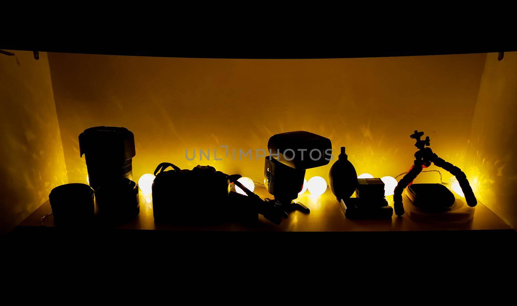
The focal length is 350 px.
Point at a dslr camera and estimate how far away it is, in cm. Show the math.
Location: (205, 198)
Edges: (153, 188), (282, 211)
Size in pixels = √((282 - 153)² + (211 - 188)²) = 131 px
Real size ≈ 17.4 cm
Distance from the camera = focal length × real size / size in pixels = 350 × 17.4 / 131 = 46.5 cm
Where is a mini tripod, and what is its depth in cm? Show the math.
Location: (425, 163)
Edges: (409, 170), (466, 178)
Size in pixels = √((466 - 409)² + (178 - 170)²) = 58 px
Real size ≈ 7.9 cm
Distance from the camera = focal length × real size / size in pixels = 350 × 7.9 / 58 = 47.7 cm
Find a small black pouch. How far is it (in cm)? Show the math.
Location: (430, 197)
Edges: (406, 192), (454, 201)
Size in pixels = √((454 - 406)² + (201 - 192)²) = 49 px
Real size ≈ 6.9 cm
Distance from the camera = focal length × real size / size in pixels = 350 × 6.9 / 49 = 49.3 cm
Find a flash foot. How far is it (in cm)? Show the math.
Location: (290, 206)
Edges: (265, 200), (310, 211)
Size in pixels = √((310 - 265)² + (211 - 200)²) = 46 px
Real size ≈ 6.7 cm
Distance from the camera = focal length × real size / size in pixels = 350 × 6.7 / 46 = 51.0 cm
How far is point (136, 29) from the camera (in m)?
0.360
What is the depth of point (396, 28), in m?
0.364
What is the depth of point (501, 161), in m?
0.491
